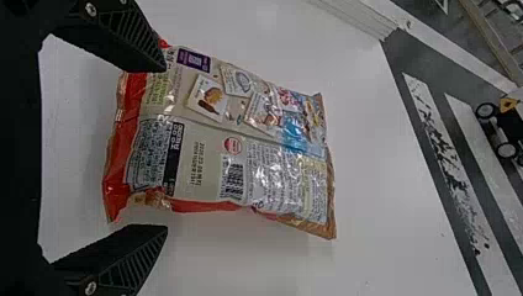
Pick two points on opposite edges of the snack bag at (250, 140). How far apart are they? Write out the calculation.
True size ≈ 19.5 cm
Opposite edges: (114, 130), (327, 147)
Size in pixels = sqrt((327 - 114)^2 + (147 - 130)^2) = 214 px
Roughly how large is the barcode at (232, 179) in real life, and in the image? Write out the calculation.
True size ≈ 2.7 cm
Opposite edges: (231, 197), (234, 163)
Size in pixels = sqrt((234 - 231)^2 + (197 - 163)^2) = 34 px
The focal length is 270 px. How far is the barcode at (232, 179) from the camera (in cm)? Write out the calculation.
Depth = focal length * true size / size in pixels = 270 * 2.7 / 34 = 21.4 cm
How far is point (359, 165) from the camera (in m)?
0.37
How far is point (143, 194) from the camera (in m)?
0.19
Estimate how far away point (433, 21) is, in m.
4.02
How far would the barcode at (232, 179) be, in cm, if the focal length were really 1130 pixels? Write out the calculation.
Depth = focal length * true size / size in pixels = 1130 * 2.7 / 34 = 89.7 cm
